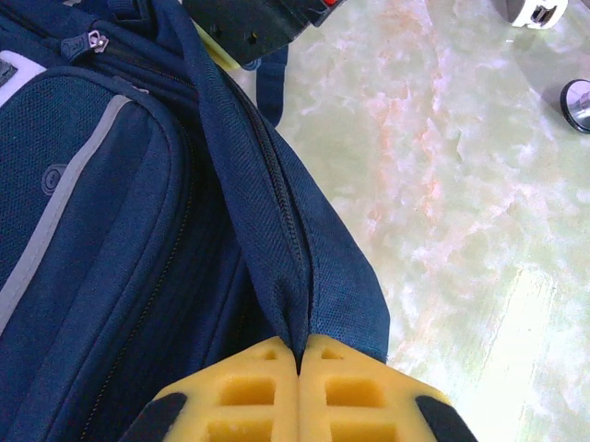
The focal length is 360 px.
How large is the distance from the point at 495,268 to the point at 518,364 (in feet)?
0.205

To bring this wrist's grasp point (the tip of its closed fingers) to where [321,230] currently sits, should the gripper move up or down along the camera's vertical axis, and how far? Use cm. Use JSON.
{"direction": "up", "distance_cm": 2.7}

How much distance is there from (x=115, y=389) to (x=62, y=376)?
19 mm

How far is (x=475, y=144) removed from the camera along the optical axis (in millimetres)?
287

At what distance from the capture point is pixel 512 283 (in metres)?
0.247

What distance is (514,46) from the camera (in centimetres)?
32.4

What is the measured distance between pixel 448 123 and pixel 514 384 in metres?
0.195

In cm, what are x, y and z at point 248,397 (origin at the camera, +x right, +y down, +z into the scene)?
(-0.9, 3.6, 7.2)

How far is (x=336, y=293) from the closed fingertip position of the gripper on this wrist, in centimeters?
1.6

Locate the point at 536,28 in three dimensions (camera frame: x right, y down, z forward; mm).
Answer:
(222, -178, 330)

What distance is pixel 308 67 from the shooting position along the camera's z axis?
1.042 ft

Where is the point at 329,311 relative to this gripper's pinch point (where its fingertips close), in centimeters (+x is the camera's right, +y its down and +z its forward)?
(0.8, -0.5, 0.4)

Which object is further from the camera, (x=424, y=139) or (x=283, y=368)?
(x=424, y=139)

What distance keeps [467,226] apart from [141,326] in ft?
0.738

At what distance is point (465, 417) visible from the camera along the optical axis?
0.715 feet

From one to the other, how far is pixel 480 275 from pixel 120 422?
22.8 centimetres

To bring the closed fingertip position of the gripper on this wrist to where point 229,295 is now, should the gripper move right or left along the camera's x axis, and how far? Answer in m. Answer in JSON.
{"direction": "left", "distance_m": 0.030}

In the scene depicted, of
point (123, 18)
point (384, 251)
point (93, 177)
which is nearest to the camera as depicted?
point (93, 177)

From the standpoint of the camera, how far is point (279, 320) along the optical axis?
0.086 m

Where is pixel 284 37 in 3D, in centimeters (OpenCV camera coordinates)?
(-0.5, -7.8, 15.3)

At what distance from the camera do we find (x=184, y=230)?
0.154 m

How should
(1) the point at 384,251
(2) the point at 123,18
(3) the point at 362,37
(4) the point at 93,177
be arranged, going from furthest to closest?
1. (3) the point at 362,37
2. (1) the point at 384,251
3. (2) the point at 123,18
4. (4) the point at 93,177

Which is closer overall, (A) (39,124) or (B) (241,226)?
(B) (241,226)

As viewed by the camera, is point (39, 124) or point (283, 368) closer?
point (283, 368)

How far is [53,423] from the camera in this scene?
121 millimetres

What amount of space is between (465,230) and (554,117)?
0.441 feet

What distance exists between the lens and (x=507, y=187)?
0.273 m
